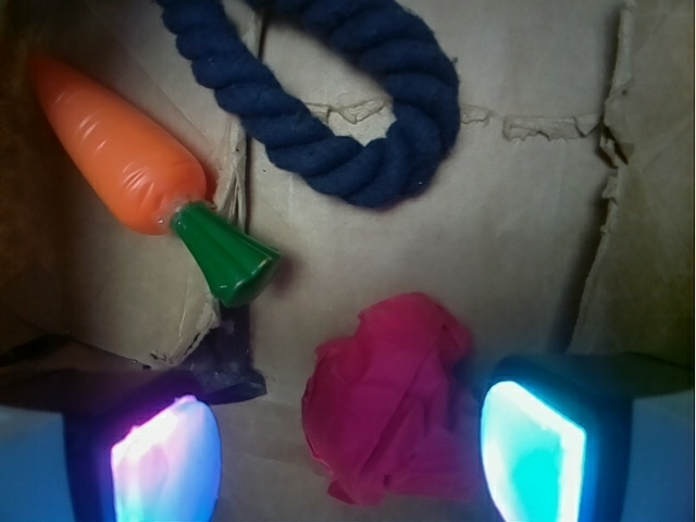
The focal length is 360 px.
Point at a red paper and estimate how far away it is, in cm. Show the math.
Position in the image: (386, 397)
Endpoints: (387, 299), (387, 495)
Span in pixels = 495 - 299 = 196 px
Actual span: about 4.8 cm
Distance = focal length * actual span / span in pixels = 360 * 4.8 / 196 = 8.8 cm
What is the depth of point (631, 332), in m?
0.099
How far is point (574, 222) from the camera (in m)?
0.101
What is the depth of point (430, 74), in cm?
8.5
